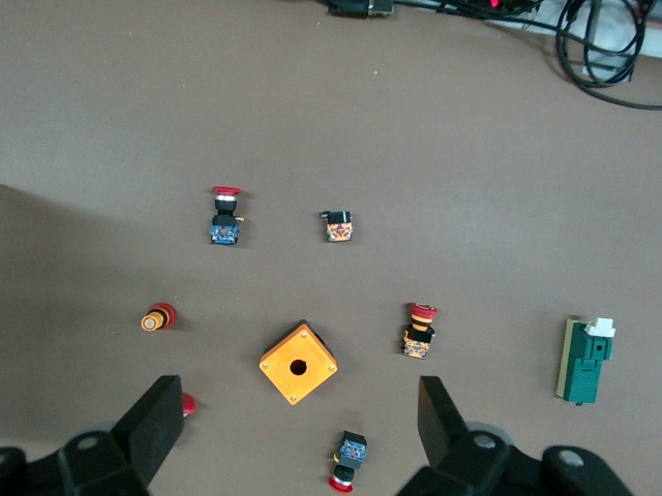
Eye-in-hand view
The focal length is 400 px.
**Report the depth value at the load switch located at <587, 360>. Use mm.**
585 millimeters

**camera to the orange box located at <298, 364> longer than camera to the point at <633, 424>?**
Nope

**Compute the depth of the point at <630, 70> in camera coordinates. Use mm.**
600 millimeters

**Compute the depth of the point at <155, 31> in camera coordinates. Use mm.**
553 millimeters

**Kindly provide the distance between the orange box located at <298, 364> and the load switch located at <587, 360>. Use mm.**
423 millimeters

**How far do you reckon the point at <133, 246> is from the point at <470, 80>, in mm?**
543 millimeters

